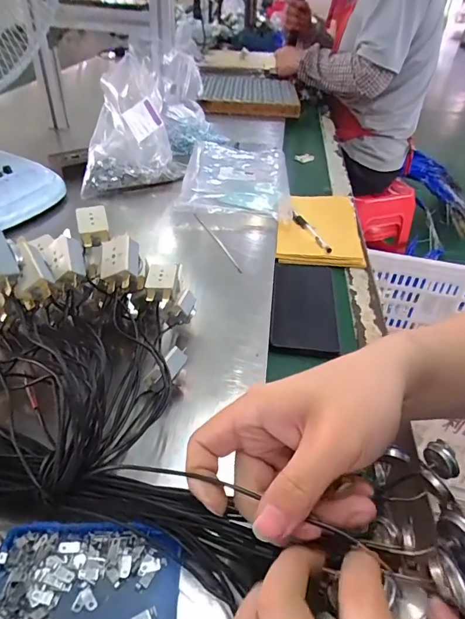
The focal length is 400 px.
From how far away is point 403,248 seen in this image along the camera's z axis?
65.02 inches

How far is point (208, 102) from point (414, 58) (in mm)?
671

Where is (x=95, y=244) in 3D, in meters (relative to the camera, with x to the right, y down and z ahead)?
(-0.127, -0.060, 0.376)

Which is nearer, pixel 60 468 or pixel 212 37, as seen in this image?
pixel 60 468

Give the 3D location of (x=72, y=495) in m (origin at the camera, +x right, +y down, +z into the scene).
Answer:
(-0.105, 0.122, 0.266)

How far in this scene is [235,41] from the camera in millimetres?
2078

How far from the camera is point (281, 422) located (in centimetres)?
21.8

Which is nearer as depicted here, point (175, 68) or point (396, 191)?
point (175, 68)

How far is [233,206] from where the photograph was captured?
0.673 m

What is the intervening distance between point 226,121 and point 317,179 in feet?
1.189

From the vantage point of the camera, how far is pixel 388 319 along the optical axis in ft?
3.411

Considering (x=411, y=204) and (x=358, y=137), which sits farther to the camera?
(x=411, y=204)

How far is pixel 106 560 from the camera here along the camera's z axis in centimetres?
26.2

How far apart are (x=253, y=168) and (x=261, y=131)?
351 mm

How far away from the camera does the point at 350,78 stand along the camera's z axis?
119.0 centimetres

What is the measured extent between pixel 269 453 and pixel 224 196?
518 mm

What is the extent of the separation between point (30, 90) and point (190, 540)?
98.4 cm

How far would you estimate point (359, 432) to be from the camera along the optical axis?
20.7 centimetres

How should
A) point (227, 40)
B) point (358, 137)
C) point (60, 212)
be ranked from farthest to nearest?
point (227, 40), point (358, 137), point (60, 212)

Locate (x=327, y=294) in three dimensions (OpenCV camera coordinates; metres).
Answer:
(0.136, -0.021, 0.577)

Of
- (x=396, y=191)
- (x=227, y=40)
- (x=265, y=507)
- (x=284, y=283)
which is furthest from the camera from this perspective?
(x=227, y=40)

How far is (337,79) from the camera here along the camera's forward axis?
1.209 meters

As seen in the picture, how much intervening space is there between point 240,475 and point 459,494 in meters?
0.792
